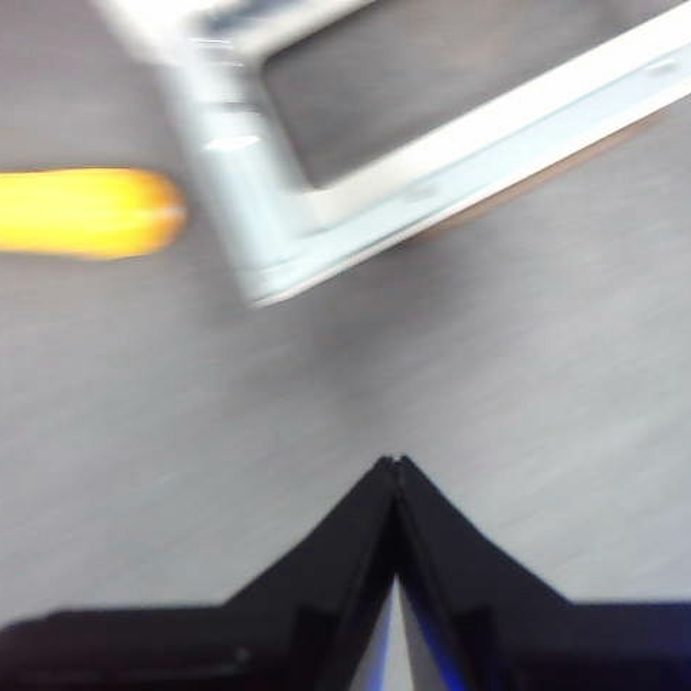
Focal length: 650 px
In the end effector's frame, what displacement reaches the corn cob?
17.2 cm left / 1.8 cm up / 22.7 cm forward
